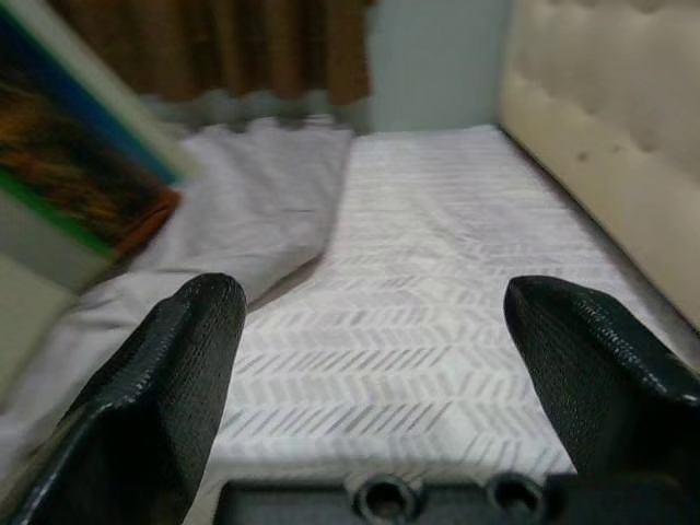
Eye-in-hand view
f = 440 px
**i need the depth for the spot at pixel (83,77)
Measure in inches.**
Approximately 11.7 in.

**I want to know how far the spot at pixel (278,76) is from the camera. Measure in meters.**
Depth: 1.053 m.

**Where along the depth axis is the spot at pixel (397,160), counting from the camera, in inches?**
Roughly 40.0 in.

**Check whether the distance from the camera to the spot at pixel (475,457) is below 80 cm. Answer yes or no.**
Yes.

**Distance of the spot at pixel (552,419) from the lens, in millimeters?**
Around 86 mm.

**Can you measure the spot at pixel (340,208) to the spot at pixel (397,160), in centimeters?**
Around 26.1 cm, point to point.

